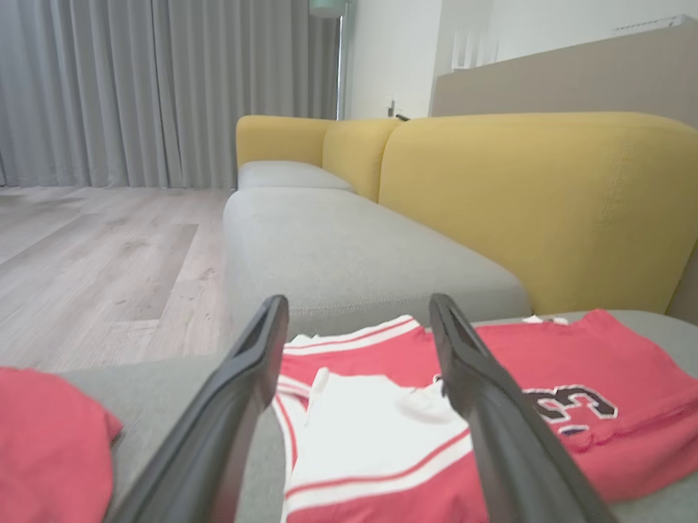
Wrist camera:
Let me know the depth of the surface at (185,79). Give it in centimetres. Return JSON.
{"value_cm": 305.4}
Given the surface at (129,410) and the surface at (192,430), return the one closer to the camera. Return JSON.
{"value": "surface at (192,430)"}
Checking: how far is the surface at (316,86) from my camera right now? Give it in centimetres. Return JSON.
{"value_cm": 336.8}
